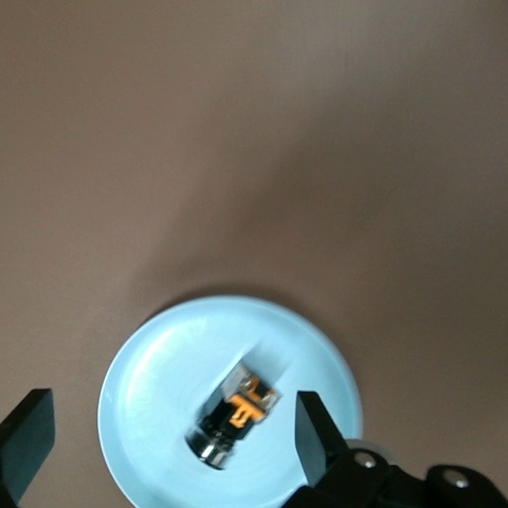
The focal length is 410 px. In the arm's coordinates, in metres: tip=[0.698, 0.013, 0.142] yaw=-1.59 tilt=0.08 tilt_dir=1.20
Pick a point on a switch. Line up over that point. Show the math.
Switch: at (237, 416)
Spot straight below the gripper: (201, 334)
Gap right in the image ≈ 0.025 m
Gap up in the image ≈ -0.049 m
Image right, in the arm's axes = (cos(yaw), sin(yaw)) = (cos(-1.59), sin(-1.59)) = (-0.019, -1.000)
Image up, in the arm's axes = (-sin(yaw), cos(yaw)) = (1.000, -0.019)
Move = gap right · image right + gap up · image up = 0.025 · (-0.019, -1.000) + (-0.049) · (1.000, -0.019) = (-0.049, -0.024) m
New position = tip + move = (0.698, 0.013) + (-0.049, -0.024) = (0.649, -0.011) m
Distance to move = √((-0.049)² + (-0.024)²) = 0.055 m
Lined up to begin with (within 0.02 m)? 0.055 ≥ 0.02, so no
